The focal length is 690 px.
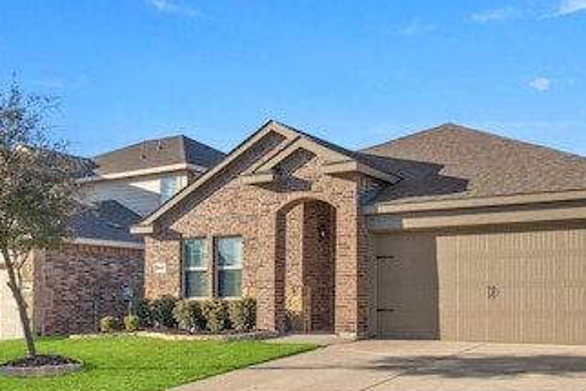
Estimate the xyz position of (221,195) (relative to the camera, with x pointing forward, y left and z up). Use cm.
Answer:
(1877, 190, -3)

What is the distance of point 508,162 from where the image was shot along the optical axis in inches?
629

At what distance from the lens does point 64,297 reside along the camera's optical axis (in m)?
22.1

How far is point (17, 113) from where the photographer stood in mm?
13490

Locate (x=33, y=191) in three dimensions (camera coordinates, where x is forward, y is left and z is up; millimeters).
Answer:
(13253, 4788, 37)

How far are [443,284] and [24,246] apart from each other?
8597mm

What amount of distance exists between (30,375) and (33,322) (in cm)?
986

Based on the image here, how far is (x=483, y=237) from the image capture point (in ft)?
47.7

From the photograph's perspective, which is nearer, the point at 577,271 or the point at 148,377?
the point at 148,377

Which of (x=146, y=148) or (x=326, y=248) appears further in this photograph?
(x=146, y=148)

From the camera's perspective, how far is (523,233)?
14.1 metres

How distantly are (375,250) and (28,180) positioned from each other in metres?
7.45

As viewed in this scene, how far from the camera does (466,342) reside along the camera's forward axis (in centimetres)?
1419

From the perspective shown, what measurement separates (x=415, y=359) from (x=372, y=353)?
1.13m

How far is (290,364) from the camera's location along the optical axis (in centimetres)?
1197

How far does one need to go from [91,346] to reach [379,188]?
7.55m

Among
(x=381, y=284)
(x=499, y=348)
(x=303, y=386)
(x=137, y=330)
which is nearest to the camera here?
(x=303, y=386)

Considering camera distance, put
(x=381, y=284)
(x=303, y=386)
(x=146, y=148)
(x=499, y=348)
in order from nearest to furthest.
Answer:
(x=303, y=386), (x=499, y=348), (x=381, y=284), (x=146, y=148)

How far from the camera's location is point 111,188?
103ft

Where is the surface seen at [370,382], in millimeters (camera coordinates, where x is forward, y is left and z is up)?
(9857, -1135, -2746)

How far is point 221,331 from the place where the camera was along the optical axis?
55.4 feet

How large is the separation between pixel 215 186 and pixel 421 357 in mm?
8729

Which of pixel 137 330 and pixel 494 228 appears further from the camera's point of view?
pixel 137 330
